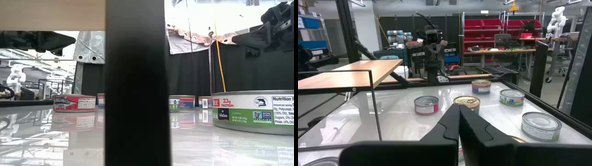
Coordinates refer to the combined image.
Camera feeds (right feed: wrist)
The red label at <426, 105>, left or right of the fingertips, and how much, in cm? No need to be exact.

Roughly 7 centimetres to the left.

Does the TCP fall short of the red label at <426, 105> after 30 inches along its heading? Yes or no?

No

